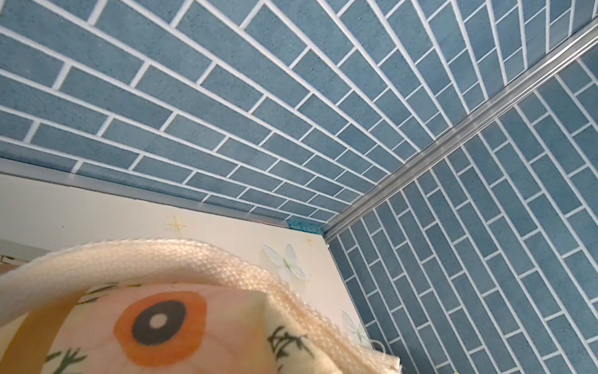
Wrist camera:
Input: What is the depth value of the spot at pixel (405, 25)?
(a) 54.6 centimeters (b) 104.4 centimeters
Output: a
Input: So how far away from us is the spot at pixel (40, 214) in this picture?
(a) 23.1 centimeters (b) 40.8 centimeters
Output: b
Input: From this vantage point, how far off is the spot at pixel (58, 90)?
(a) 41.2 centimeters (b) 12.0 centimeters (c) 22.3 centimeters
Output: a
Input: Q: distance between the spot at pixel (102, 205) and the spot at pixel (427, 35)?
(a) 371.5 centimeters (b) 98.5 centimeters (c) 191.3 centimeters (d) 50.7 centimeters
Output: d
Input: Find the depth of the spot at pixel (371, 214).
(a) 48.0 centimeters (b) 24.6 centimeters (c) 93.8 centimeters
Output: c
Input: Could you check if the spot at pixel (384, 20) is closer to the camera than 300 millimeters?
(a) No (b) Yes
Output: a
